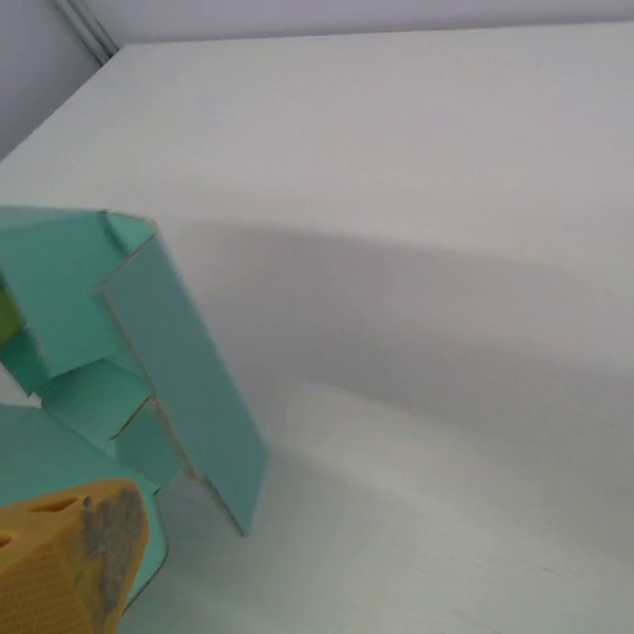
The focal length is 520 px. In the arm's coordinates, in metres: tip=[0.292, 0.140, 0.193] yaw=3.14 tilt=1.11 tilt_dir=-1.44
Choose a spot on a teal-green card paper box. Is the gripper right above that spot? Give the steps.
Teal-green card paper box: at (85, 311)
Going straight down, the gripper lands at: (504, 620)
Gap right in the picture ≈ -0.137 m
Gap up in the picture ≈ 0.097 m
Picture right, in the arm's axes = (cos(yaw), sin(yaw)) = (cos(3.14), sin(3.14)) = (-1.000, 0.002)
Picture up, in the arm's axes = (-sin(yaw), cos(yaw)) = (-0.002, -1.000)
Move = gap right * picture right + gap up * picture up = -0.137 * (-1.000, 0.002) + 0.097 * (-0.002, -1.000) = (0.137, -0.097) m
New position = tip + move = (0.292, 0.140) + (0.137, -0.097) = (0.429, 0.043) m
Length of the move = sqrt(0.137^2 + (-0.097)^2) = 0.168 m
Lined up (within 0.02 m)? 0.168 >= 0.02, so no
